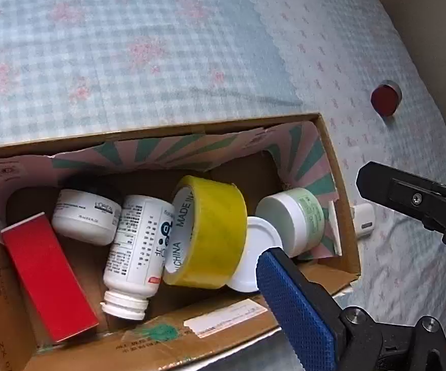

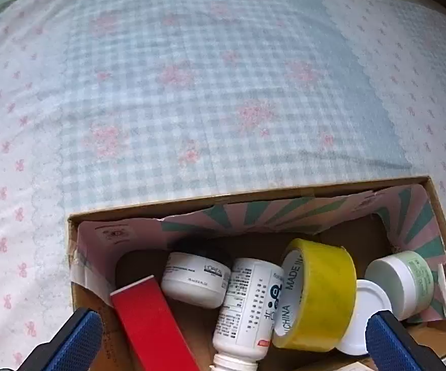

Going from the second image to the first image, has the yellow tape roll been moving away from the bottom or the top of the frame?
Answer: the bottom
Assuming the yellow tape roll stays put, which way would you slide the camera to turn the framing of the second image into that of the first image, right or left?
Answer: right
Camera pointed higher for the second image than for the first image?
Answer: yes
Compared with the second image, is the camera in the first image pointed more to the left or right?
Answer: right
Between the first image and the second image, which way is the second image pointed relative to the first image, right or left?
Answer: left
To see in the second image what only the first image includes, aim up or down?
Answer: down
